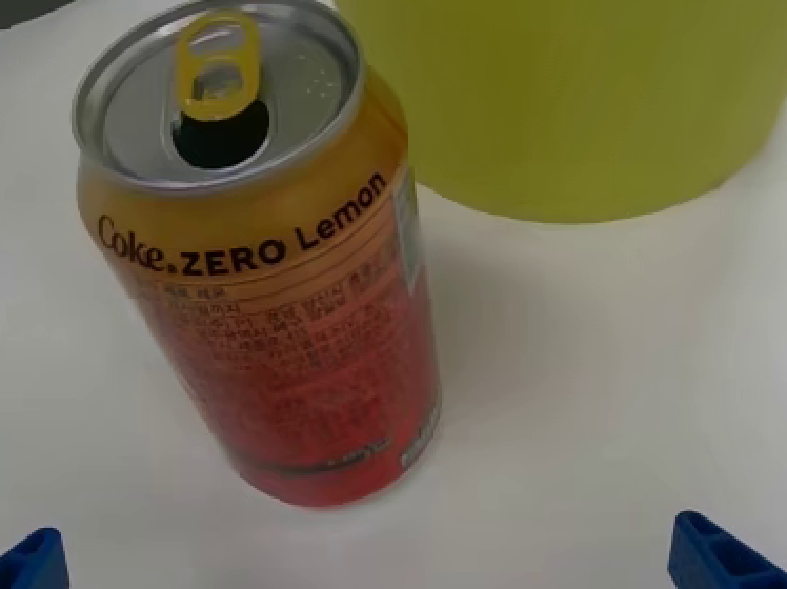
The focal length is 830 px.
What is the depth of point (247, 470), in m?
0.215
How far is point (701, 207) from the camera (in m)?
0.274
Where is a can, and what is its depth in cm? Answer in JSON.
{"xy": [255, 194], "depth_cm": 13.8}
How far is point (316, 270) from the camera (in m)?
0.147
